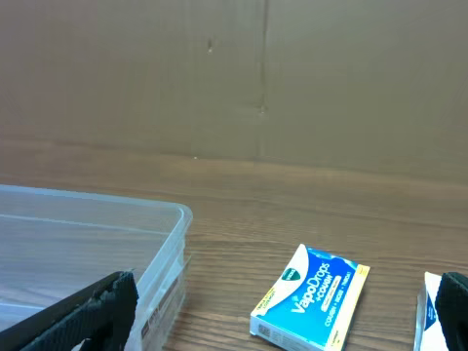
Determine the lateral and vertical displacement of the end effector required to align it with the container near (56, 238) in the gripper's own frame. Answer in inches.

Left: 9.7 in, down: 5.2 in

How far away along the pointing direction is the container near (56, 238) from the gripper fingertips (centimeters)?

20.6 cm

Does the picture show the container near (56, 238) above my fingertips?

Yes

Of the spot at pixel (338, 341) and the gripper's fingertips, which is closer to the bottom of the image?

The spot at pixel (338, 341)

